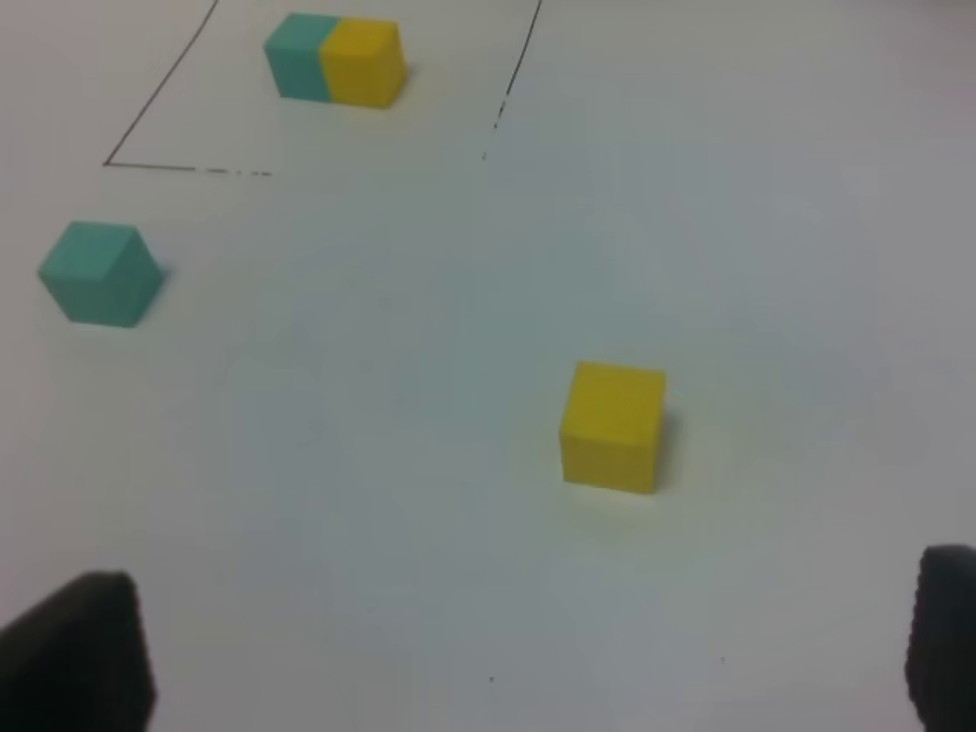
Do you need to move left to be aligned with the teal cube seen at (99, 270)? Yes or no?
yes
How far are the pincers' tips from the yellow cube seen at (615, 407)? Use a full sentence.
Right now, the yellow cube seen at (615, 407) is 27.6 centimetres from the gripper tips.
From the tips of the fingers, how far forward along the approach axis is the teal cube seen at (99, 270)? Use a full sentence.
For the fingertips to be even with the teal cube seen at (99, 270), the arm must advance 36.3 centimetres.
